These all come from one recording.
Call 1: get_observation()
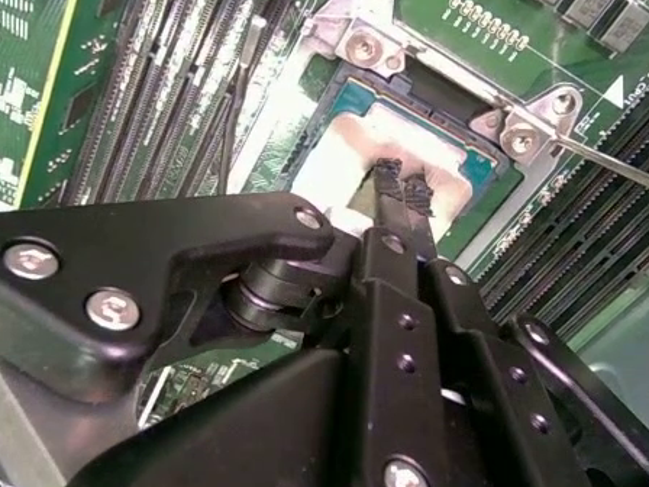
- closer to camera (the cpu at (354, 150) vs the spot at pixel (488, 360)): the spot at pixel (488, 360)
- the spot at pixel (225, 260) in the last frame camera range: 4 inches
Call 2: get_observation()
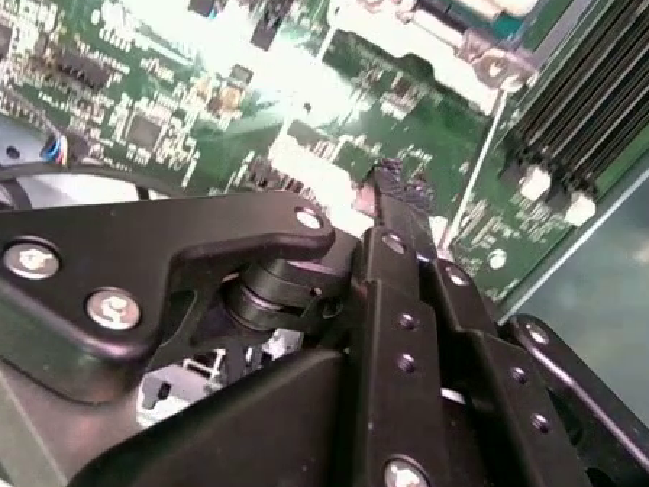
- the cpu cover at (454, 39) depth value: 7 inches
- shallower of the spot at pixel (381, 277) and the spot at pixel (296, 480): the spot at pixel (296, 480)
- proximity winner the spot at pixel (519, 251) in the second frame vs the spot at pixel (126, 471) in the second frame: the spot at pixel (126, 471) in the second frame
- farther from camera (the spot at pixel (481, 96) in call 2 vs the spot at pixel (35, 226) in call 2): the spot at pixel (481, 96) in call 2
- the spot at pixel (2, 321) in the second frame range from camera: 3 inches
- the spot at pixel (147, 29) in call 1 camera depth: 6 inches
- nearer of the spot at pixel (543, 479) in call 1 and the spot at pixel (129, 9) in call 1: the spot at pixel (543, 479) in call 1
